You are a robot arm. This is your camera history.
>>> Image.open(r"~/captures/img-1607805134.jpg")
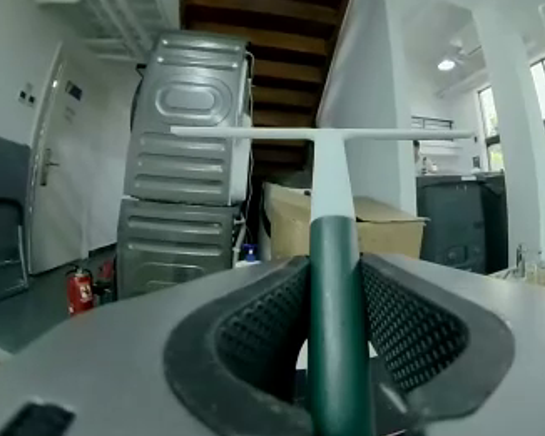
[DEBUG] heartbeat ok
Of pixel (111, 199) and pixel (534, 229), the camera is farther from pixel (111, 199).
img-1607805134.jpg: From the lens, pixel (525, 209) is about 108.6 centimetres away.
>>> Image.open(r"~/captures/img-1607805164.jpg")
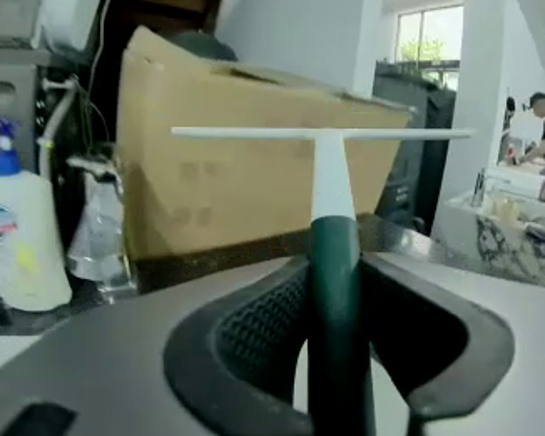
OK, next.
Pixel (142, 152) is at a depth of 31.3 centimetres.
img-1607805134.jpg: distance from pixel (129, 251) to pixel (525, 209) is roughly 210.8 centimetres
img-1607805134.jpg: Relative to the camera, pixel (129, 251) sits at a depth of 111.2 centimetres.
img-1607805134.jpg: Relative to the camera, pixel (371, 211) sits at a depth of 106.8 centimetres.
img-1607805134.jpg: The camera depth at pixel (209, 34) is 103.3 centimetres.
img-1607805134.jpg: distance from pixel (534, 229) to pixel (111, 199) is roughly 395.5 centimetres
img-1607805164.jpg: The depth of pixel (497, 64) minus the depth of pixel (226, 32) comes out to -78.1 centimetres.
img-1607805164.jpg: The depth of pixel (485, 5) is 69.3 centimetres.
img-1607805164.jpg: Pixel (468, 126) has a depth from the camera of 100.8 centimetres.
